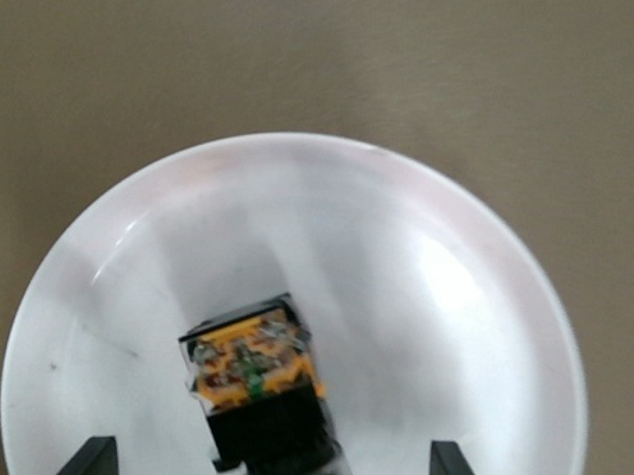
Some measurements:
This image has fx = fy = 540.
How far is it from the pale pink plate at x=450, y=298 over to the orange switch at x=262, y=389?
7 centimetres.
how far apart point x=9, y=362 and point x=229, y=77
12 centimetres.
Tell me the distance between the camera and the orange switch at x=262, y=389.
16 centimetres.
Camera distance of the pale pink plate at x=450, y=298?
17 centimetres.
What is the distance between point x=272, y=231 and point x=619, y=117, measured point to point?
12 centimetres.
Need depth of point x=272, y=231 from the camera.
17 centimetres.
